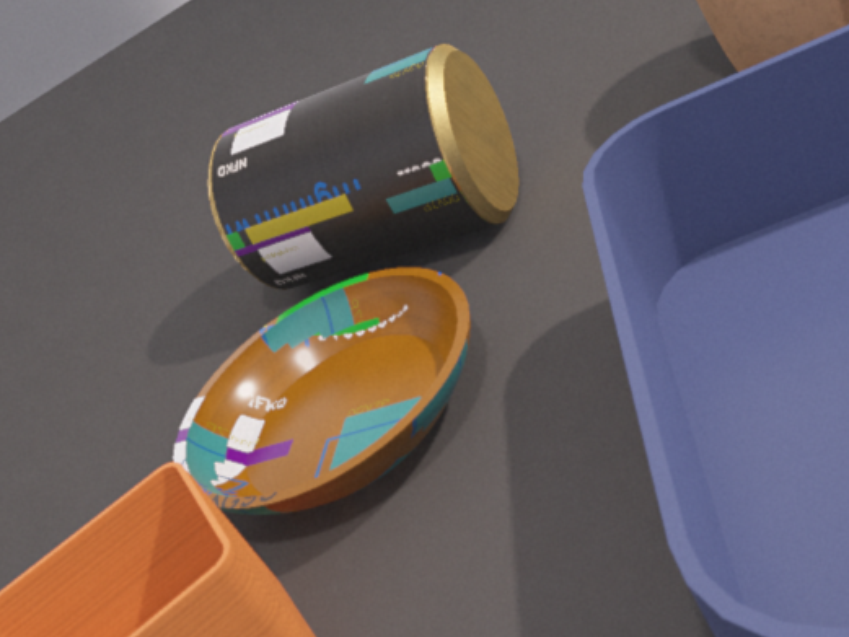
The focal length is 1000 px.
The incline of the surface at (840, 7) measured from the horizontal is 83°.
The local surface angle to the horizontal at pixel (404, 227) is 70°.
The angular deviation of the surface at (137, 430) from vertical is 90°.
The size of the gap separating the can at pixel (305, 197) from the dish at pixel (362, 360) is 2 centimetres.
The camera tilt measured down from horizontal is 30°.
